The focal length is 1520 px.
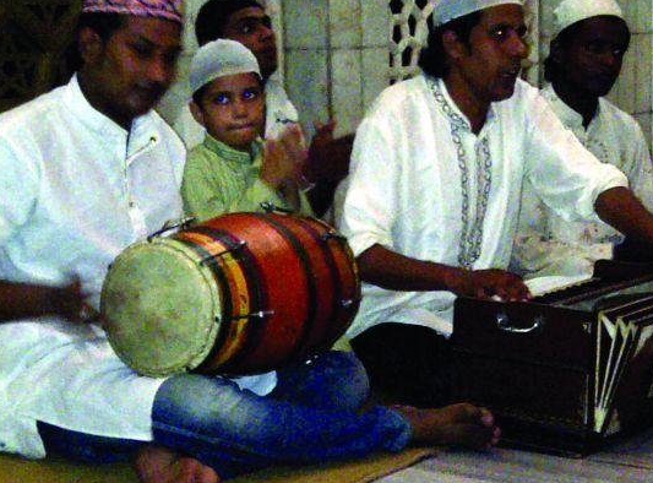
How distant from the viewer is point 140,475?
3672mm

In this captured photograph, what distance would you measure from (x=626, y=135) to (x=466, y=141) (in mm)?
1271

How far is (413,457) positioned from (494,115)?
1.20 m

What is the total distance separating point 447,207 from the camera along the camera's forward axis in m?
4.52

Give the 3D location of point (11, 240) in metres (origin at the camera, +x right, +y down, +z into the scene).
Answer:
(-0.78, 0.00, 3.79)

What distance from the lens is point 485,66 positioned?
4.46 m

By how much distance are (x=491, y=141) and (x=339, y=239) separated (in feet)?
2.80

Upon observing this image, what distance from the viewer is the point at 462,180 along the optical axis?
4.54 m

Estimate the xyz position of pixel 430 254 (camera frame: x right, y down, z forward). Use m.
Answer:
(0.31, 0.04, 4.55)

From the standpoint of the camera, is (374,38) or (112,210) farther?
(374,38)

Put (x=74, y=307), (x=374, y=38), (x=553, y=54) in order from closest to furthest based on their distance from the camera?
(x=74, y=307), (x=553, y=54), (x=374, y=38)

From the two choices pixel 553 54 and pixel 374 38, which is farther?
pixel 374 38

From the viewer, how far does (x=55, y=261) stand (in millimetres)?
3818

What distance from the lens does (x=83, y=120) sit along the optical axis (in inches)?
152

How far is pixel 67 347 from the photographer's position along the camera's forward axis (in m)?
3.86

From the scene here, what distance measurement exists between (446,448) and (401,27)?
4.45 m

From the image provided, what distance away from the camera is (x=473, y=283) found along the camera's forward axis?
407 centimetres

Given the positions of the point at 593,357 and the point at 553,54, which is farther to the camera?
the point at 553,54

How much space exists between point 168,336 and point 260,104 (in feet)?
4.44

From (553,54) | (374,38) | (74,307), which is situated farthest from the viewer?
(374,38)

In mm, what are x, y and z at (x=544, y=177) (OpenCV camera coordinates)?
(682, -201, 4740)

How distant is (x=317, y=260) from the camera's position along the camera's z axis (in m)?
3.85

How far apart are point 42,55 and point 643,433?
327 cm
